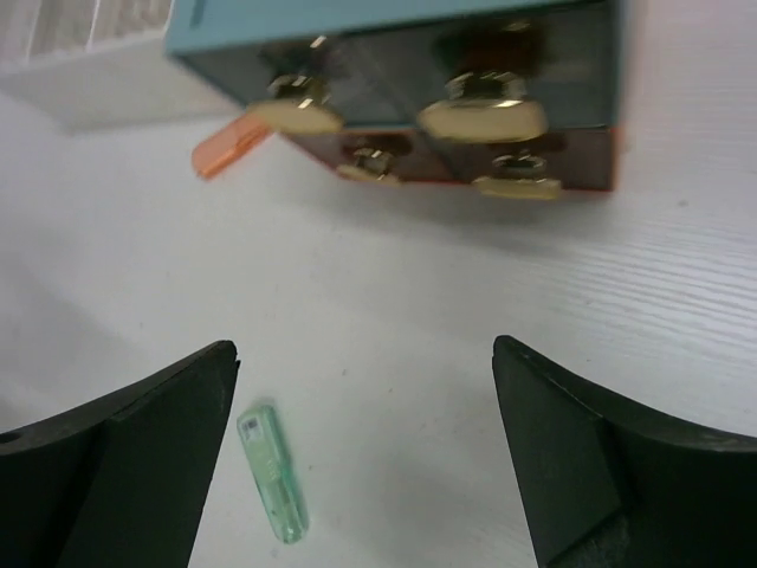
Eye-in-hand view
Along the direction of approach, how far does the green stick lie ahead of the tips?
6 millimetres.
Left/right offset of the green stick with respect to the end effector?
Left: 61 millimetres.
